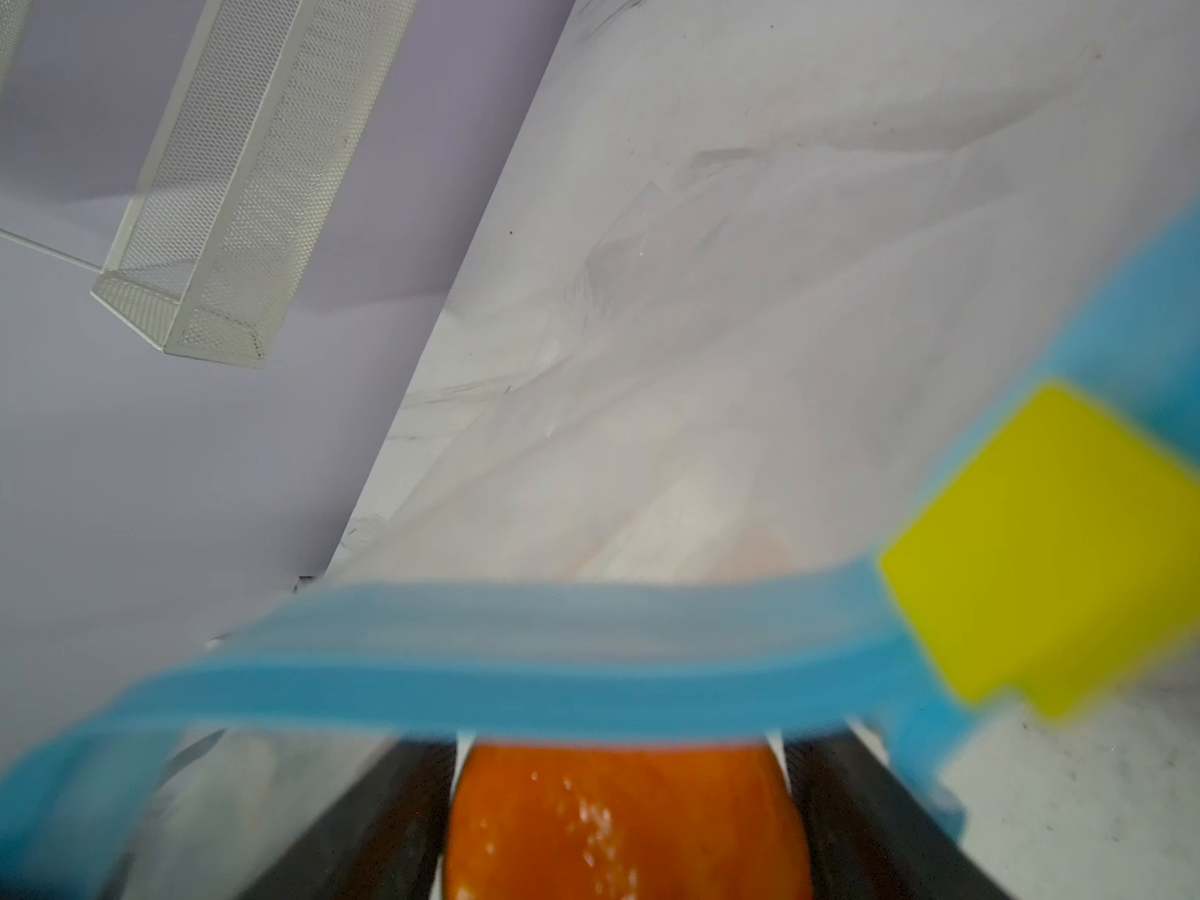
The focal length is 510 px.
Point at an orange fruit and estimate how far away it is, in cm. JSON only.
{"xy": [569, 822], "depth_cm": 7.1}
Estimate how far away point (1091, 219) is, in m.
0.164
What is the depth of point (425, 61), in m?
0.476
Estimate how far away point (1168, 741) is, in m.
0.125
